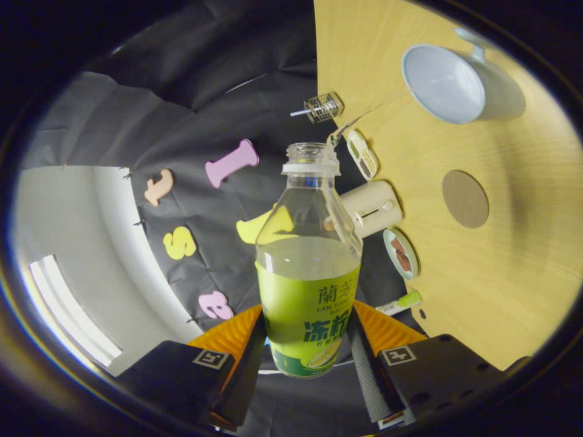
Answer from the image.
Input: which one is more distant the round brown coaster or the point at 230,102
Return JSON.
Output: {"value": "point at 230,102"}
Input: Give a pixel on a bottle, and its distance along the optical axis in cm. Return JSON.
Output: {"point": [308, 261], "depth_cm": 9}
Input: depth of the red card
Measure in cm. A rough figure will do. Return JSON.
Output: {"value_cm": null}
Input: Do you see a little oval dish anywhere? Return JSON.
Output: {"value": true}
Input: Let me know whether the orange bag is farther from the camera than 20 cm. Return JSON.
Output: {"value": null}
